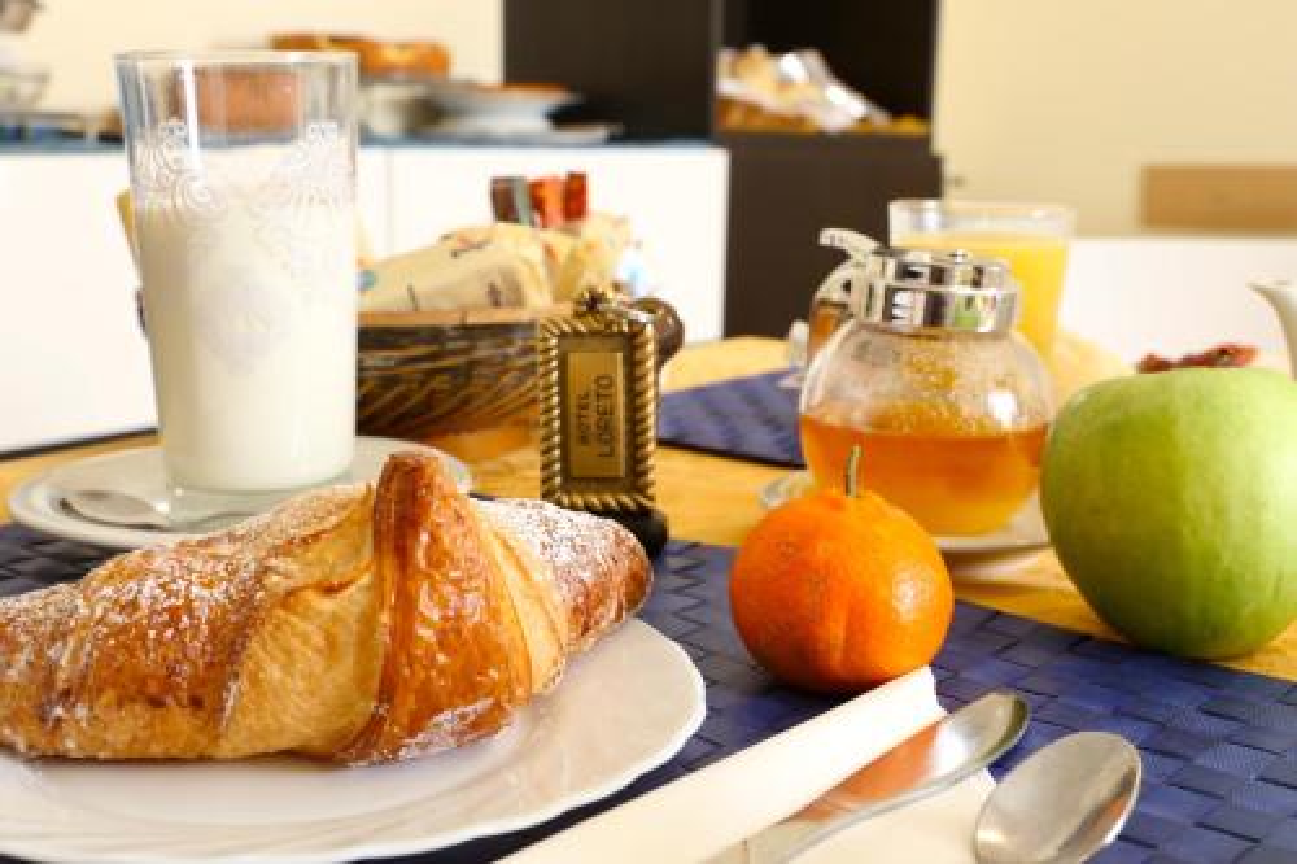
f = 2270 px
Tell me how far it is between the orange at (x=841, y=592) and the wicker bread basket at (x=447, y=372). It's about 27.4 centimetres.
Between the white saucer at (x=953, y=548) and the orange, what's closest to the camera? The orange is in front.
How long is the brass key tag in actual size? 9.2 centimetres or so.
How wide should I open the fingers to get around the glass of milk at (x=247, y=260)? Probably around 6.8 centimetres.
